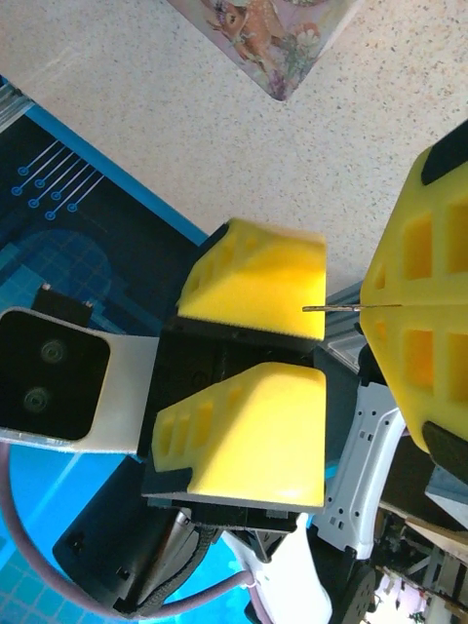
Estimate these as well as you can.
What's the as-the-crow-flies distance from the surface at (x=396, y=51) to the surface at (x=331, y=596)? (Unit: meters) 0.521 m.
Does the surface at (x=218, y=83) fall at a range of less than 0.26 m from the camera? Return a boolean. False
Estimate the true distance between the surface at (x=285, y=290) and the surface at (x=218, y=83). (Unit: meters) 0.410 m.
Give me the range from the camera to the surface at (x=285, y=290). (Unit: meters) 0.116 m.
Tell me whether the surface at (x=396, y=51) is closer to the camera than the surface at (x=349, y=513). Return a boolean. True
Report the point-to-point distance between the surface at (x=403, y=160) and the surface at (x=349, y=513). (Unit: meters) 0.391 m.
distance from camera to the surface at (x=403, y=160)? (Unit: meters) 0.390 m.
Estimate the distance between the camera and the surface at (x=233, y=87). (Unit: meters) 0.427 m.
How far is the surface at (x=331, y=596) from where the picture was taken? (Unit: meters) 0.393 m.
